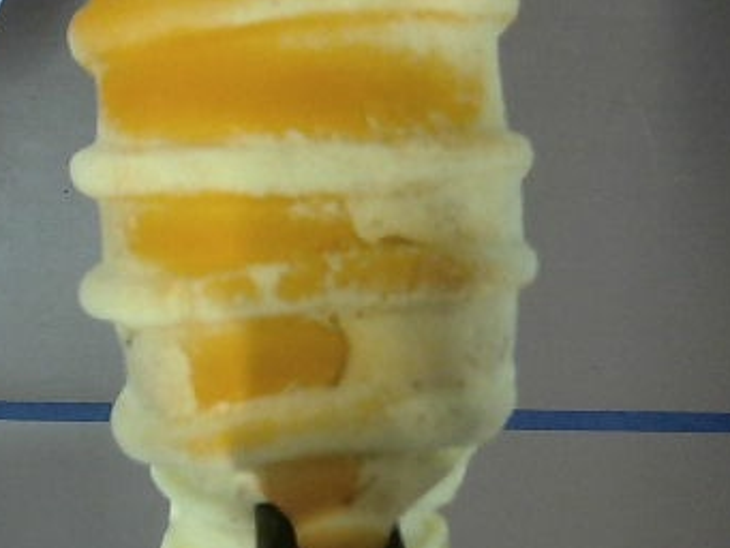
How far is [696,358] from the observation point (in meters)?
0.49

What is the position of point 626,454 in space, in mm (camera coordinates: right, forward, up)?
(124, 502, -86)

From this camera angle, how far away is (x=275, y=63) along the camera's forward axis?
0.13 meters

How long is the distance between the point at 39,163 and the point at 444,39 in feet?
1.21

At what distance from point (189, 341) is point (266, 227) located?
0.02 meters

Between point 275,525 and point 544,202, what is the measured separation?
0.34 meters

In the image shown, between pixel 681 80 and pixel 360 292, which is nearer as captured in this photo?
pixel 360 292

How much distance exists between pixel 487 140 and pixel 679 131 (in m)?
0.35

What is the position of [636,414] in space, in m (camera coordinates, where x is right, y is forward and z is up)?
(0.128, 0.498, -0.066)

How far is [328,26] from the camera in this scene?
0.13 m

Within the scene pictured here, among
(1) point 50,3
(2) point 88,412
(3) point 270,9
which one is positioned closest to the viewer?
(3) point 270,9

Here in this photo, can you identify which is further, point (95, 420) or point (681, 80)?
point (95, 420)

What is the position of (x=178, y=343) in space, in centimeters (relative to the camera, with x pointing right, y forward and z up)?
(-2.5, 13.3, -0.9)

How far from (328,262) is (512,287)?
28mm

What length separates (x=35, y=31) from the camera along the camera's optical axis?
0.45 m

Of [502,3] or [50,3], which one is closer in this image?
[502,3]

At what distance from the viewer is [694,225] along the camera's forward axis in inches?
18.75

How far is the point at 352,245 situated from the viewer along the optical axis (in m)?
0.13

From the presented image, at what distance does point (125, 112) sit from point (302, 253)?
0.104 feet

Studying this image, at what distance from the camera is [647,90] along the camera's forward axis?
1.512ft

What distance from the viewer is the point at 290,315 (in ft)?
0.43

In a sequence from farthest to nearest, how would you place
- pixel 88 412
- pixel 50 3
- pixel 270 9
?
1. pixel 88 412
2. pixel 50 3
3. pixel 270 9

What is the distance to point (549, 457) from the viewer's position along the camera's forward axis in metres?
0.50
